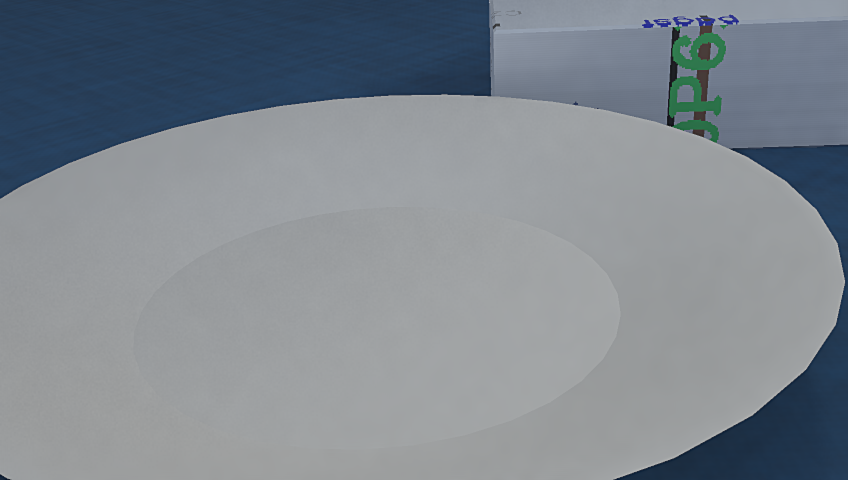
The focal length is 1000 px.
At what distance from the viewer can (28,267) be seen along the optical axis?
0.190 meters

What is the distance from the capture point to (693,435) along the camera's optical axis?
0.406ft

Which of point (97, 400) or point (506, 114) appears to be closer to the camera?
point (97, 400)

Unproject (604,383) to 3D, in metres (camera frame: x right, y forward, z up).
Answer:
(0.028, 0.158, -0.023)

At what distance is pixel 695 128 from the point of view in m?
0.263

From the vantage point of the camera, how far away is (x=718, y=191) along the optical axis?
0.200m

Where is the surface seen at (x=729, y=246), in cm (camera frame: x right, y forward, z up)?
(5.6, 18.4, -0.1)

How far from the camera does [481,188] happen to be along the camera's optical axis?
0.760ft

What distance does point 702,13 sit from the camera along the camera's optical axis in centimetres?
26.0

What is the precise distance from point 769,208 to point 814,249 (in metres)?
0.020

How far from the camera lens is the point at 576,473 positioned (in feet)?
0.388

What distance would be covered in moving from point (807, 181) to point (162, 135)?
156mm

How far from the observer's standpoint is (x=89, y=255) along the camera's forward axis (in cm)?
20.1

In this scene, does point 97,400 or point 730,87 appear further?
point 730,87

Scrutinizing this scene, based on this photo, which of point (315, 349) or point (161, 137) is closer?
point (315, 349)

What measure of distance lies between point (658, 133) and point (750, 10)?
6.0 centimetres

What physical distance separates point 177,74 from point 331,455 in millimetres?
245
